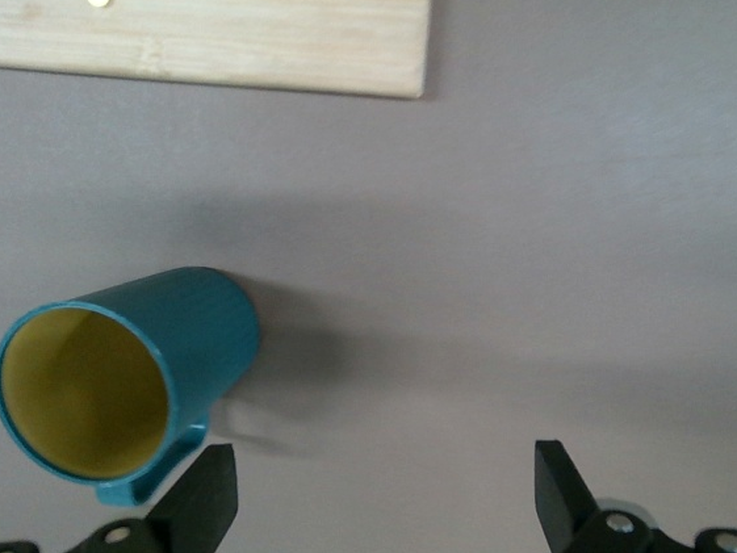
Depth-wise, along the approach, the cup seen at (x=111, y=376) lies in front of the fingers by 10.3 cm.
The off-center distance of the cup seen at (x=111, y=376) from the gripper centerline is 15.1 cm to the left.
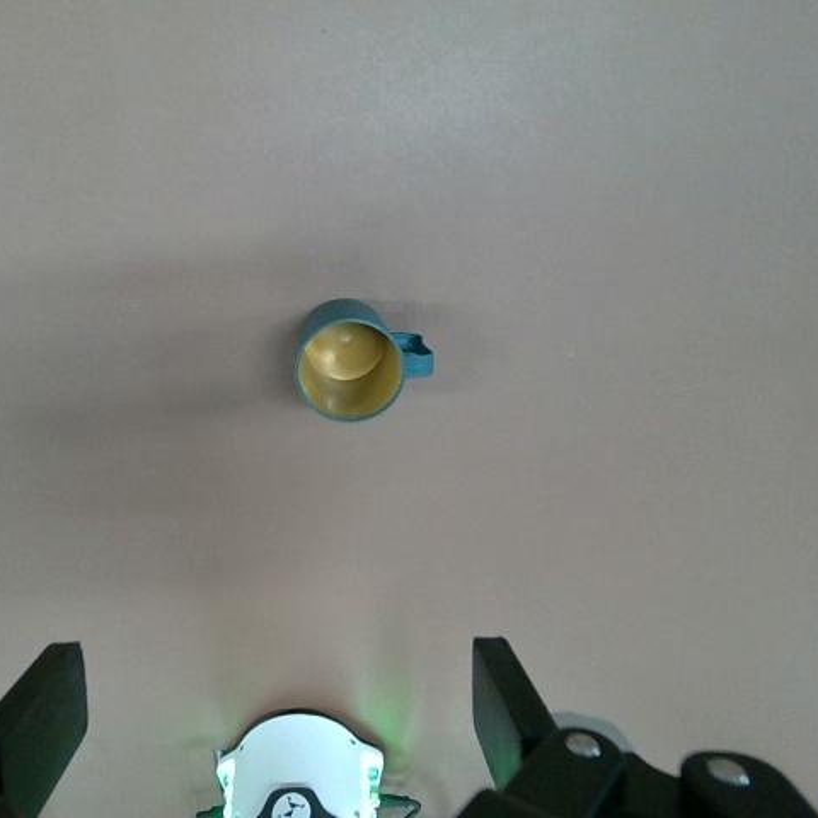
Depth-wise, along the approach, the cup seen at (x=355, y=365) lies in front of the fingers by 42.7 cm.
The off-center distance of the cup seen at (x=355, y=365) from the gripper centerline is 4.3 cm to the right.
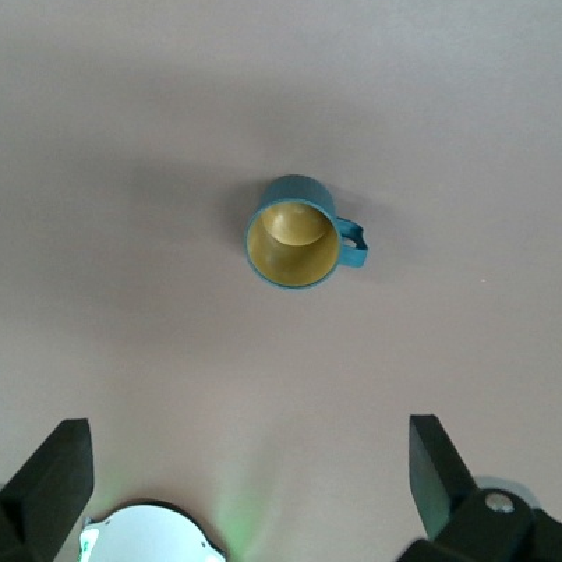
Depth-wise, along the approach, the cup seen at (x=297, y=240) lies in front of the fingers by 38.0 cm.
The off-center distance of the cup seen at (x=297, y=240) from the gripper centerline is 2.6 cm to the right.
